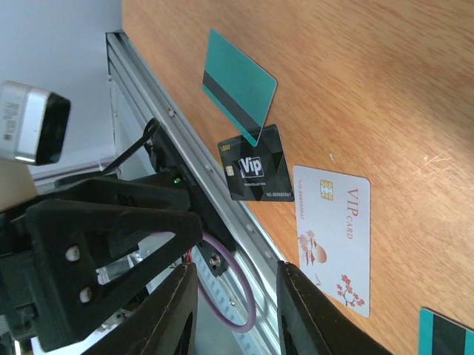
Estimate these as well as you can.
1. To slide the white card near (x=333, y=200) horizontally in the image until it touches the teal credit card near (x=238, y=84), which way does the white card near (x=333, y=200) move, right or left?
left
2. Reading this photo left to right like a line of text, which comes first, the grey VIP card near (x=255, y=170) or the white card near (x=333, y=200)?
the grey VIP card
